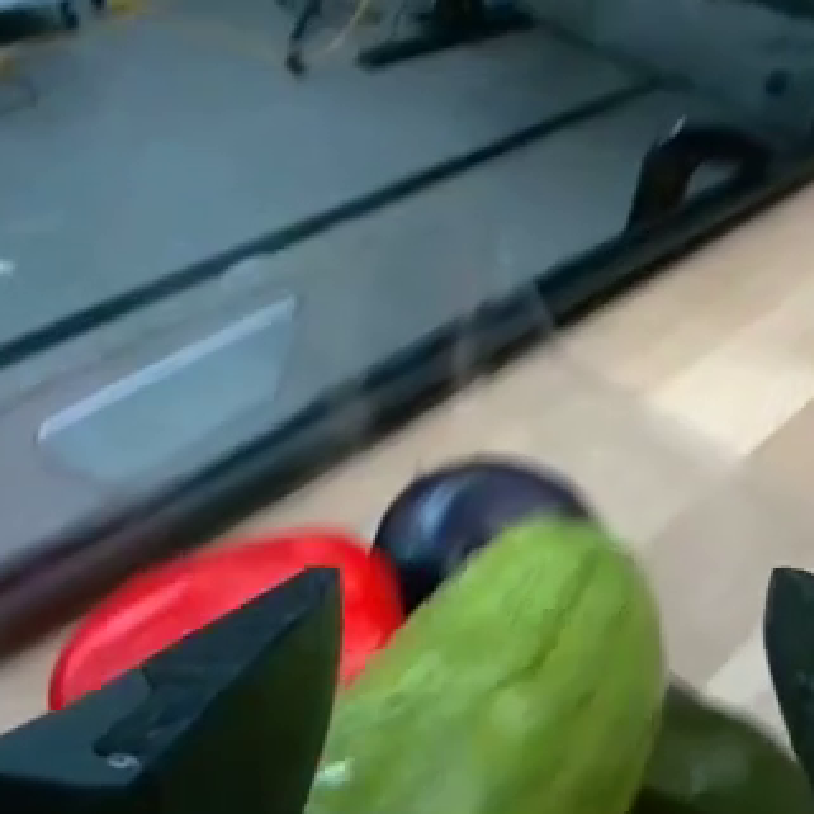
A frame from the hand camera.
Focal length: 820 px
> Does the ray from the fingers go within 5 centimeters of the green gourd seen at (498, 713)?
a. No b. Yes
b.
